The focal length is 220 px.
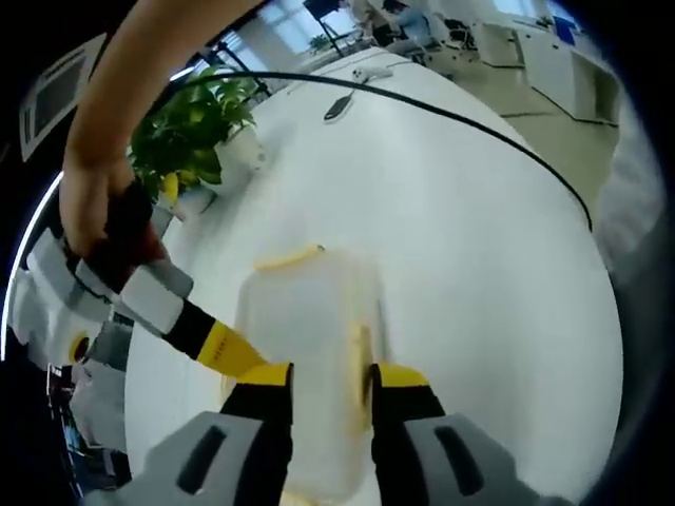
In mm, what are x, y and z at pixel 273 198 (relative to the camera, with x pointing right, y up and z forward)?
(-110, 113, 381)

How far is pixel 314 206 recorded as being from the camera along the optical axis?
309mm

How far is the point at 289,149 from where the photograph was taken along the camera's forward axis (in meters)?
0.474

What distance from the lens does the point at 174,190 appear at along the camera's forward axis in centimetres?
33.7

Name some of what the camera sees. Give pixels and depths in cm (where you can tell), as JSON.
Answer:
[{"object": "round white table", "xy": [475, 264], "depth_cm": 16.6}, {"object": "black cable", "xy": [475, 124]}, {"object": "potted plant", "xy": [195, 122], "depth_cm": 31.8}, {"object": "clear plastic container", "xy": [311, 316]}]

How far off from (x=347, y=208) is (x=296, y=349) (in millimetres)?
178

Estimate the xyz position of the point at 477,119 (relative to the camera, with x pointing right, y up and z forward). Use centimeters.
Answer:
(22.2, 22.1, 23.9)

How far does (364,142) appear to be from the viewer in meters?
0.334

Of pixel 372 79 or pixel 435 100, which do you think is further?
pixel 372 79

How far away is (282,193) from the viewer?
0.376m

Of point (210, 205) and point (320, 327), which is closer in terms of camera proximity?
point (320, 327)

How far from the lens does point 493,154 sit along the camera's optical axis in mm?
201

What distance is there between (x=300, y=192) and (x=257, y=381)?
0.317 meters

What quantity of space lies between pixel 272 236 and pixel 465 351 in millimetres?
289

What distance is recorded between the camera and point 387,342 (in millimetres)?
176

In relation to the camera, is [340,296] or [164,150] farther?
[164,150]

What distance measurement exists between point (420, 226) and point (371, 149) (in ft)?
0.580

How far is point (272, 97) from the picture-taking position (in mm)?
1244
